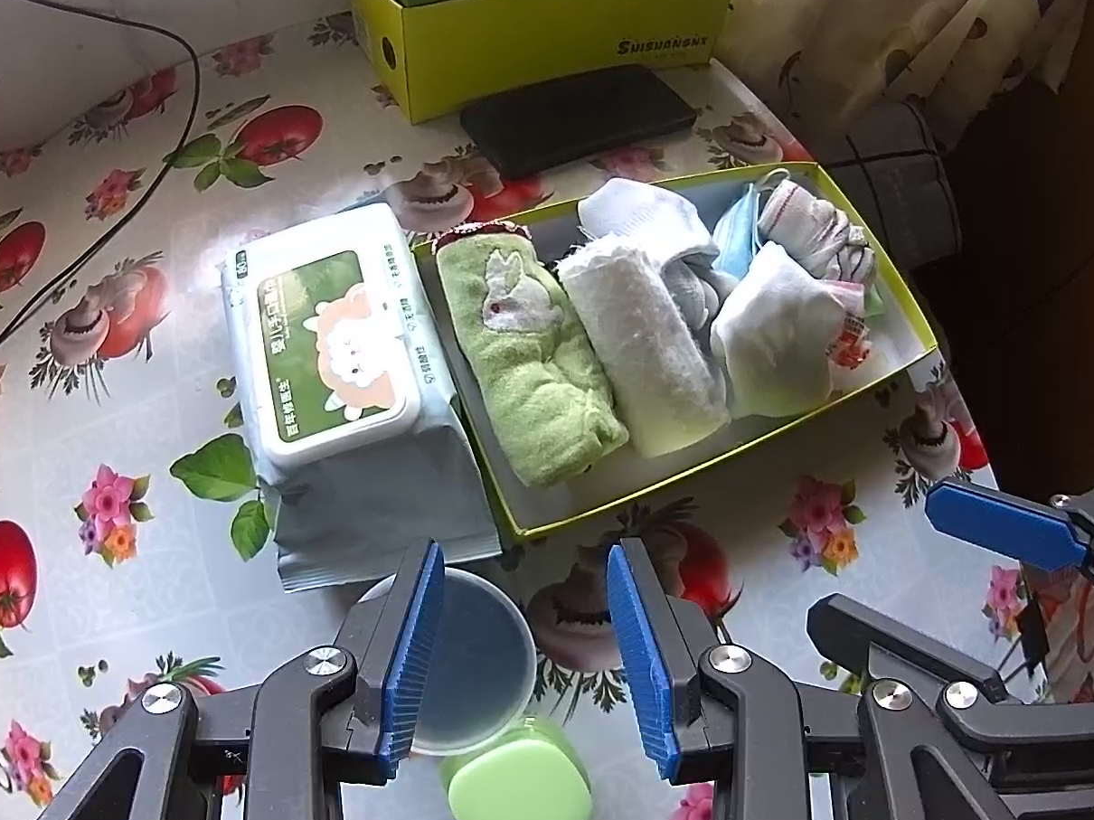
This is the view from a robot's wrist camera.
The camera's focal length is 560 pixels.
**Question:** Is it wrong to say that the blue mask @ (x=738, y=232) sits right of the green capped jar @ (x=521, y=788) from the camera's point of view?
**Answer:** No.

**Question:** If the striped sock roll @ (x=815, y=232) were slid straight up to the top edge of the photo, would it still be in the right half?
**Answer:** Yes.

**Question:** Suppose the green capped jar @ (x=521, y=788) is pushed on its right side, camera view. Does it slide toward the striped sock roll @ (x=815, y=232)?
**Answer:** No.

